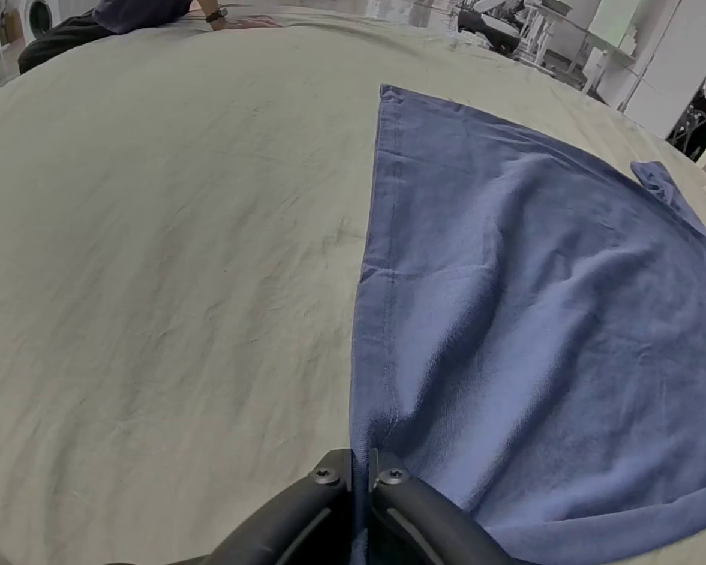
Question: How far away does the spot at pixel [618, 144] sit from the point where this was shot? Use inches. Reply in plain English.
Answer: About 20 inches from the camera.

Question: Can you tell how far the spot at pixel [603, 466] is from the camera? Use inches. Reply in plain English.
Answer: 5 inches or so.

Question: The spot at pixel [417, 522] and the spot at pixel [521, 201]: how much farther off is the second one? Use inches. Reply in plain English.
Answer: 8 inches behind.

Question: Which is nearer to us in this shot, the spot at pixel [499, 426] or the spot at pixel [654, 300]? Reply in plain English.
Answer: That would be the spot at pixel [499, 426].

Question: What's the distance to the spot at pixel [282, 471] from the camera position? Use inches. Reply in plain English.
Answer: About 5 inches from the camera.

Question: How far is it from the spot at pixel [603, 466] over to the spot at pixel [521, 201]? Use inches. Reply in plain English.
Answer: Just about 9 inches.

